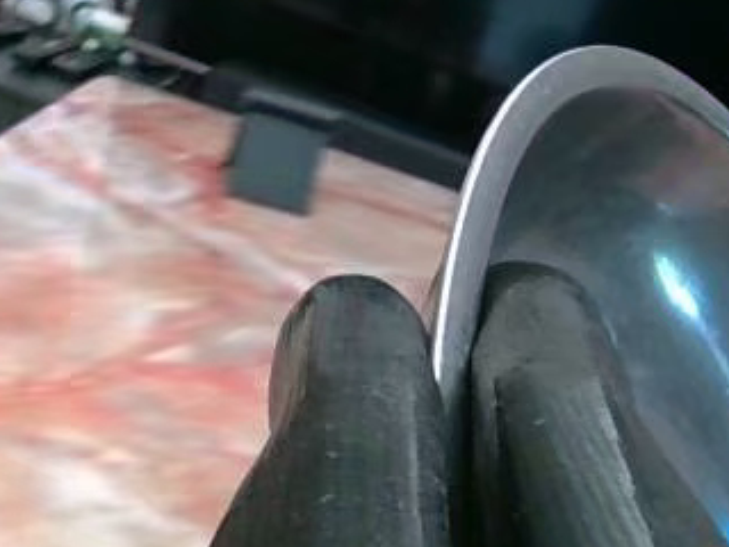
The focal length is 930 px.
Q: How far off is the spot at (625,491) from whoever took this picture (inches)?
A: Roughly 2.5 inches.
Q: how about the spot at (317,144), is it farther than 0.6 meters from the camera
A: Yes.
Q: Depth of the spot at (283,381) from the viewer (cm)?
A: The camera is 8.4 centimeters from the spot at (283,381).
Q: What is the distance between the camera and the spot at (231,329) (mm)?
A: 496 millimeters or so.
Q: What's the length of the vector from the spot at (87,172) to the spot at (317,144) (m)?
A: It comes to 0.175 meters.
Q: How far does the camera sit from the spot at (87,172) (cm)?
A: The depth is 64.3 centimeters.
